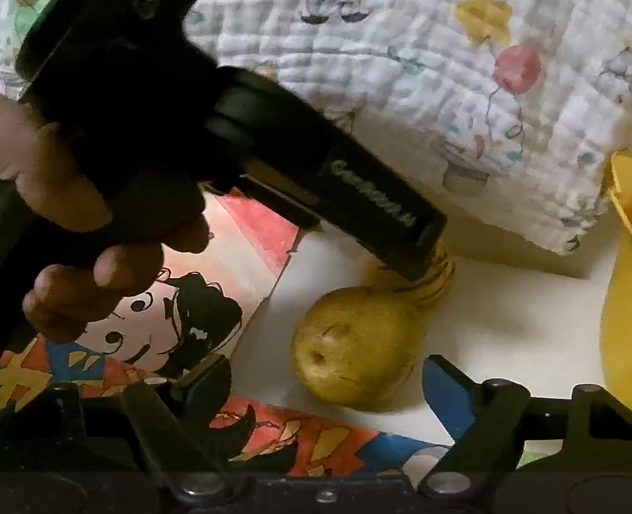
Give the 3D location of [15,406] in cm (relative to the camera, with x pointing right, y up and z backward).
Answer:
(-15.8, -7.7, -16.8)

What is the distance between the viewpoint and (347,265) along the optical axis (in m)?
0.268

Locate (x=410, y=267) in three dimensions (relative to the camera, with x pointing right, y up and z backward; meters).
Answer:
(0.034, -0.004, -0.150)

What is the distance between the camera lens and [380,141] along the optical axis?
0.224 m

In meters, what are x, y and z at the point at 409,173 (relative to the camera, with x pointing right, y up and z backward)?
(0.052, 0.046, -0.227)

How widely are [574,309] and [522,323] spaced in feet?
0.142

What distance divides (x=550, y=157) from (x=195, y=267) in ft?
0.734

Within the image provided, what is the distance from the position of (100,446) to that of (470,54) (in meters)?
0.210

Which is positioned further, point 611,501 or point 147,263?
point 147,263

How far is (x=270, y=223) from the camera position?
29.2cm

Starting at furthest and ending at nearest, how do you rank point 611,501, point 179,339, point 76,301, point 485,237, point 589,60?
1. point 485,237
2. point 179,339
3. point 589,60
4. point 76,301
5. point 611,501

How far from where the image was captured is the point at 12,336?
0.112 m

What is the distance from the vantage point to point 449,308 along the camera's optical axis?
0.773 feet

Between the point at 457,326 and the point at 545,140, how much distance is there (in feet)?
0.371

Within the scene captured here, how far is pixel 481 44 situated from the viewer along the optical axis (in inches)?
6.83

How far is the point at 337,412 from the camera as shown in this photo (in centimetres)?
18.0

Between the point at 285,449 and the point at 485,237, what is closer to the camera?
the point at 285,449

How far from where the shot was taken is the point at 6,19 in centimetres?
19.1

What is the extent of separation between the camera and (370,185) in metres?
0.125

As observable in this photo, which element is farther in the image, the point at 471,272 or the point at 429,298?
the point at 471,272

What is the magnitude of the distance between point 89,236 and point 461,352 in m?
0.183

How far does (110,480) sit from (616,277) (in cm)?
21.2

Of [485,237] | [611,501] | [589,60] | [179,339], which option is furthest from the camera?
[485,237]
